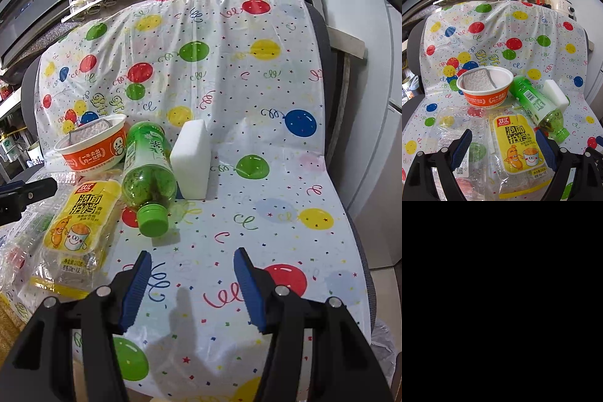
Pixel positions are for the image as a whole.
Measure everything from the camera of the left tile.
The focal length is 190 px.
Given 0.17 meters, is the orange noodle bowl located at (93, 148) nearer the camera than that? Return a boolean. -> False
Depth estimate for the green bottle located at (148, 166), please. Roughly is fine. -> Roughly 20 centimeters.
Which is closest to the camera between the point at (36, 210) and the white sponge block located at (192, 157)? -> The white sponge block located at (192, 157).
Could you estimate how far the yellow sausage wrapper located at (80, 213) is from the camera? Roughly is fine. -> Roughly 20 centimeters.
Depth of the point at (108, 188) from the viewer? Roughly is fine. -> Roughly 24 centimeters.
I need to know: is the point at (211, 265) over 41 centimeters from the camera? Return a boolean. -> False
